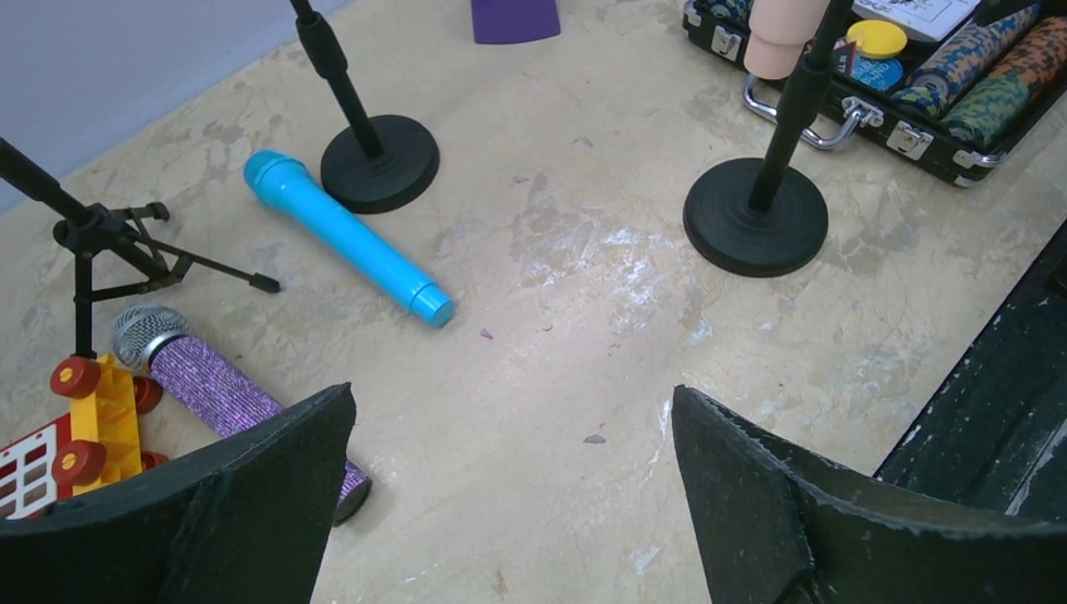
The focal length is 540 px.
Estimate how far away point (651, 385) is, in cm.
38.0
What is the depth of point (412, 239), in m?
0.460
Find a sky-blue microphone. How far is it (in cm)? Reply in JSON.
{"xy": [279, 181], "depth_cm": 44.9}
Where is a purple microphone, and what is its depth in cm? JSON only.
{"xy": [157, 345], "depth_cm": 38.6}
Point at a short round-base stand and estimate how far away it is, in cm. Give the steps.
Pixel: (754, 242)
Edges: (683, 217), (827, 217)
Size in pixels = 827 − 683 = 144 px
Actual size ≈ 10.9 cm
Distance = focal length × actual size ÷ size in pixels = 540 × 10.9 ÷ 144 = 40.9 cm
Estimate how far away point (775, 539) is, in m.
0.085
